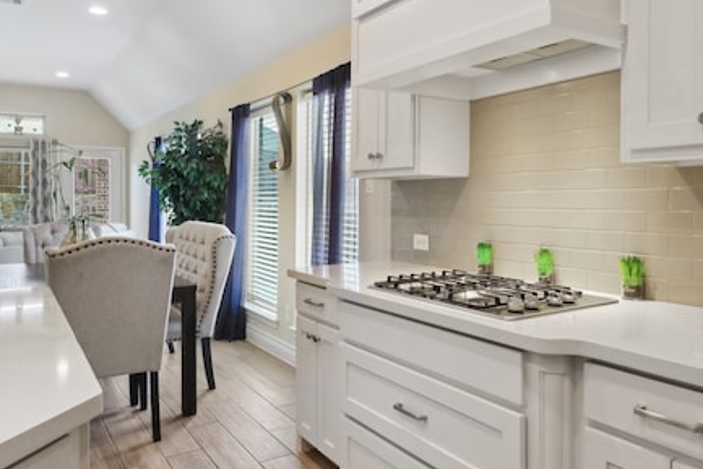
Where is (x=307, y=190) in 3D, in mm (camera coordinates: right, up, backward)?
(-351, 358, -4613)

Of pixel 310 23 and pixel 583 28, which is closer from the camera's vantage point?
pixel 583 28

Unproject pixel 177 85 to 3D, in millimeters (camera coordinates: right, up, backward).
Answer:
(-2137, 1847, -7035)

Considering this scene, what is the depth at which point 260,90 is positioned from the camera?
5212mm

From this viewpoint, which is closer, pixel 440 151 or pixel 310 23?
pixel 440 151

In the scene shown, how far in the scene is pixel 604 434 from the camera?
149 cm

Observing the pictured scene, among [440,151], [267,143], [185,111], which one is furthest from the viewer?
[185,111]

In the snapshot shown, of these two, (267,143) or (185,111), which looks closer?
(267,143)

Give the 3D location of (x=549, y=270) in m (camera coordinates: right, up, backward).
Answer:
(0.83, -0.15, -2.37)

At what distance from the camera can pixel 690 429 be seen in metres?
1.29

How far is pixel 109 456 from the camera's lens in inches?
121

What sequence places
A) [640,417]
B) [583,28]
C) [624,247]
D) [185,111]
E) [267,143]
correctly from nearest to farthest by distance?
[640,417]
[583,28]
[624,247]
[267,143]
[185,111]

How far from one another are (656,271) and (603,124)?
0.59 metres

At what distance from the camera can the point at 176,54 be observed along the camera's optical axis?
6.29 m

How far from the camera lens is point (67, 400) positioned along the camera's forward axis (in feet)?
3.15

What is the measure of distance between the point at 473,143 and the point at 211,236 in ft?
6.80

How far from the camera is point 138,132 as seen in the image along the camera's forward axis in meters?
9.74

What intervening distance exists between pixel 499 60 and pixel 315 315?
145cm

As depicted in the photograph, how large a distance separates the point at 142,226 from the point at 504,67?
8308mm

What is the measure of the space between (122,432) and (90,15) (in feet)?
14.5

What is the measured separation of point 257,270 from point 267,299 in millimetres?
346

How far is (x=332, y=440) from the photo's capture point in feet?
8.94

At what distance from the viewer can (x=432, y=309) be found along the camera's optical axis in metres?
1.92
